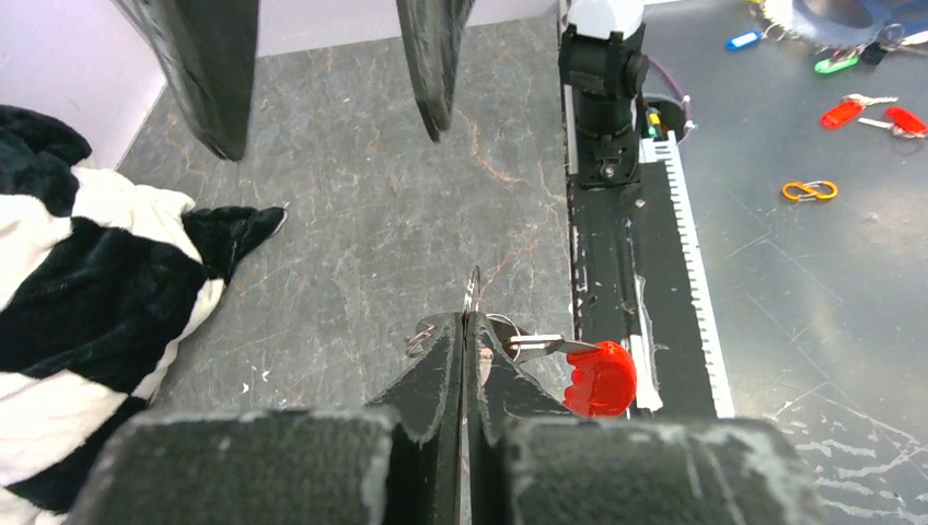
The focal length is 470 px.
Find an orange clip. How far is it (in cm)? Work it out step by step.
Location: (800, 191)
Edge pixels: (783, 192), (837, 190)
Span in pixels = √((837 - 783)² + (192 - 190)²) = 54 px
Actual span ≈ 5.3 cm
Depth = focal length × actual span / span in pixels = 470 × 5.3 / 54 = 46.1 cm
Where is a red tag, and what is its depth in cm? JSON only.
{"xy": [842, 114], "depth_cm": 53.6}
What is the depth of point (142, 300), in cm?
46.2
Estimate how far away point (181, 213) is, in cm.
57.5
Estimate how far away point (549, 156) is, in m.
0.594
